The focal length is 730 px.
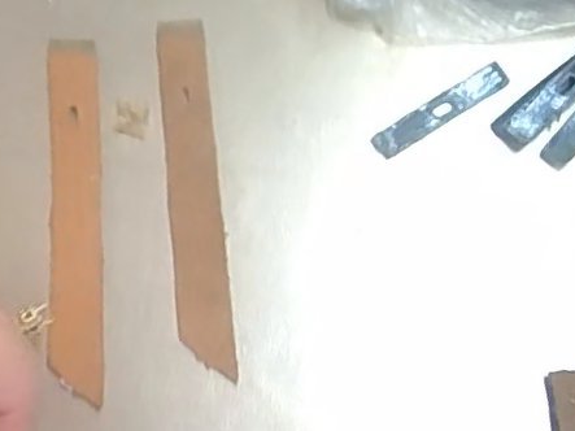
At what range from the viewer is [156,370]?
0.746ft

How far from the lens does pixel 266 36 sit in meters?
0.27

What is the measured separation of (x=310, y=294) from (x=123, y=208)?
70 millimetres

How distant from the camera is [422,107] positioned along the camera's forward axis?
0.25 meters

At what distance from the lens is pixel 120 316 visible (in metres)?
0.23

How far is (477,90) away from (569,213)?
0.174 ft

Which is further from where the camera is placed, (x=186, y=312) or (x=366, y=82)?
(x=366, y=82)

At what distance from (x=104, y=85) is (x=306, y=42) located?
0.243 feet

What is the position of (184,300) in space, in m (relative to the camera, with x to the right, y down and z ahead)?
(-0.033, 0.027, 0.233)

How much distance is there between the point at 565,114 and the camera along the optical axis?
24.8 cm

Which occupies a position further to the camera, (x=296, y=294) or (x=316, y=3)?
(x=316, y=3)

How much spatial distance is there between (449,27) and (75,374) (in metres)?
0.17

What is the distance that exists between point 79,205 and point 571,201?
0.540 feet

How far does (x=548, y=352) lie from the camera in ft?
0.74

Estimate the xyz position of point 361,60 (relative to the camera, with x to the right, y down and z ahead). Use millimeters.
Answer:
(27, -56, 261)

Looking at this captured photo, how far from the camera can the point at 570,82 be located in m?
0.25

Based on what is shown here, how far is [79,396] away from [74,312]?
0.086ft

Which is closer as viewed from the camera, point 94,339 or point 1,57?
point 94,339

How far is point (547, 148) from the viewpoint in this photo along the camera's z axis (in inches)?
9.65

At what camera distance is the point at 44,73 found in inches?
10.35

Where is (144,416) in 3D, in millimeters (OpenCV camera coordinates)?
(-44, 61, 224)
